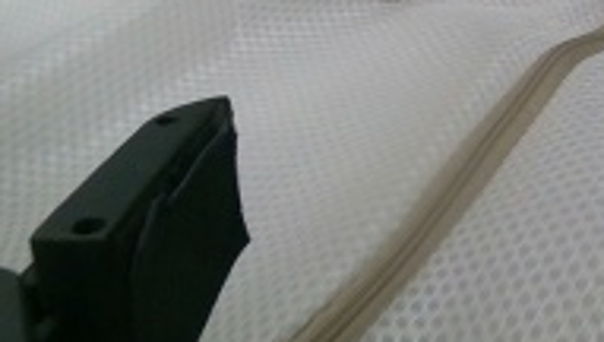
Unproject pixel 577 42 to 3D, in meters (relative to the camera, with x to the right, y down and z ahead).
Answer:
(0.098, -0.045, 0.231)

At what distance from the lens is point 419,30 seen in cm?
25.3

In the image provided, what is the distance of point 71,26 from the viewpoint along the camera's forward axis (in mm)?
278

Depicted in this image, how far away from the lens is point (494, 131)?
206 mm

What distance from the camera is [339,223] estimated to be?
0.200m

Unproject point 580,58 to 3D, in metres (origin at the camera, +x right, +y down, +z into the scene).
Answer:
(0.097, -0.039, 0.225)

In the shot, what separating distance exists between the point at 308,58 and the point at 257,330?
112mm

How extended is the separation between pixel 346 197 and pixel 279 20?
0.308ft

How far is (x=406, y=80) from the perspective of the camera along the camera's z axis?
23.5 centimetres

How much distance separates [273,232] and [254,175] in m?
0.024

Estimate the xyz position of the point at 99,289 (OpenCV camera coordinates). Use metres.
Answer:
(-0.019, 0.011, 0.073)

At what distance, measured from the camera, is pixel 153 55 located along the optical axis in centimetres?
26.4

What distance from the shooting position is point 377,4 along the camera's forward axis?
0.270 m

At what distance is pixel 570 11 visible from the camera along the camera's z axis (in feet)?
0.816

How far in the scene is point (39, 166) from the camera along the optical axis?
231mm

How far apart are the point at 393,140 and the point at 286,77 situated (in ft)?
0.170
